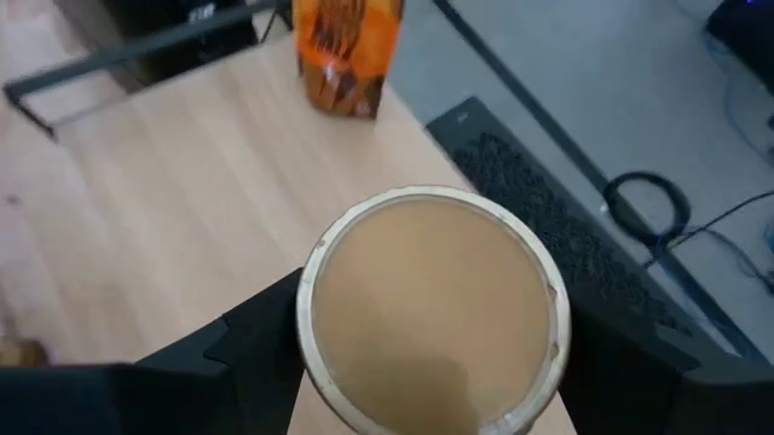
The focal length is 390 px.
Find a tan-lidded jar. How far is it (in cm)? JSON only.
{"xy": [433, 306], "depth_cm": 8.6}
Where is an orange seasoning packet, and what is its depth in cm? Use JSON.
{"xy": [347, 29], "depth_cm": 21.3}
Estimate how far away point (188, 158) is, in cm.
23.7
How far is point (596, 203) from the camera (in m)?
1.331
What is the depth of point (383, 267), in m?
0.090
